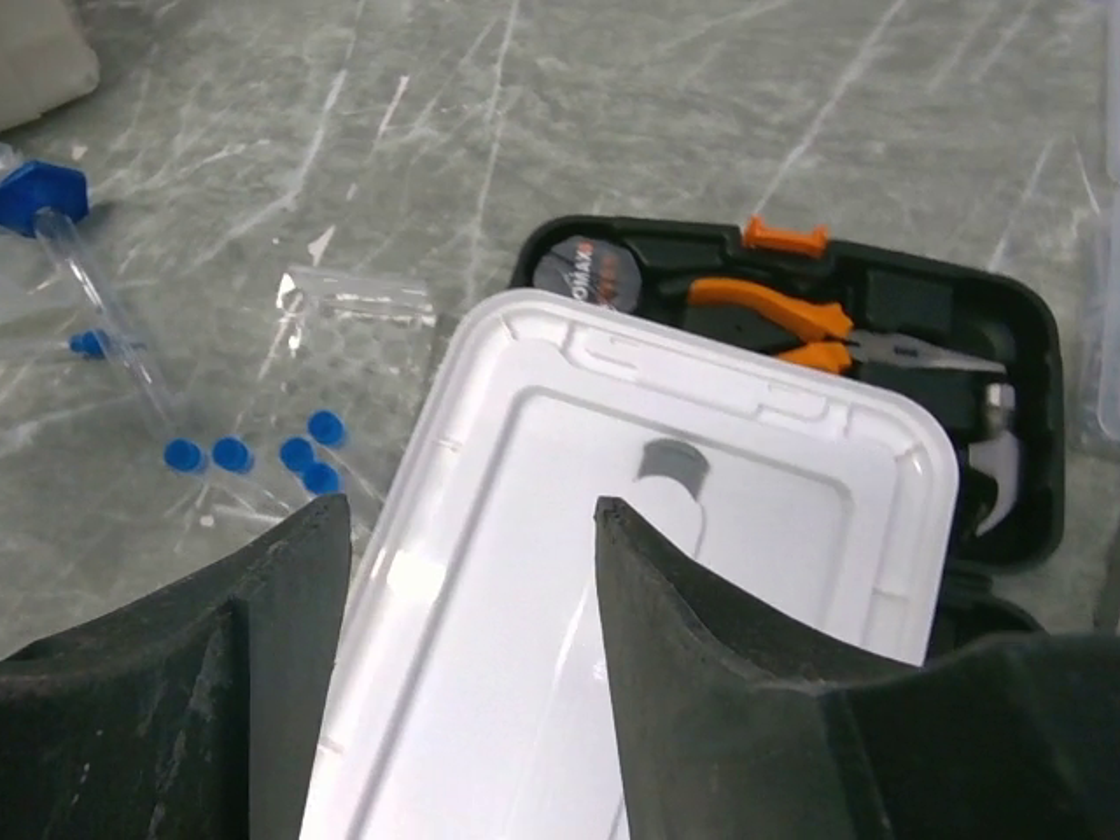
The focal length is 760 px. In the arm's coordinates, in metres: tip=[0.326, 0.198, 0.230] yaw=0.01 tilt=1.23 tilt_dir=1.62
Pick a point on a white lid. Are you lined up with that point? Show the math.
White lid: pixel (466, 734)
Going straight down, the gripper lands at: (535, 610)
Gap right in the picture ≈ -0.029 m
Gap up in the picture ≈ -0.048 m
Picture right, in the arm's axes = (cos(yaw), sin(yaw)) = (cos(0.01), sin(0.01)) = (1.000, 0.010)
Picture up, in the arm's axes = (-sin(yaw), cos(yaw)) = (-0.010, 1.000)
Move = gap right × picture right + gap up × picture up = -0.029 × (1.000, 0.010) + (-0.048) × (-0.010, 1.000) = (-0.029, -0.048) m
New position = tip + move = (0.326, 0.198) + (-0.029, -0.048) = (0.297, 0.150) m
Distance to move = √((-0.029)² + (-0.048)²) = 0.056 m
Lined up (within 0.02 m)? 0.056 ≥ 0.02, so no
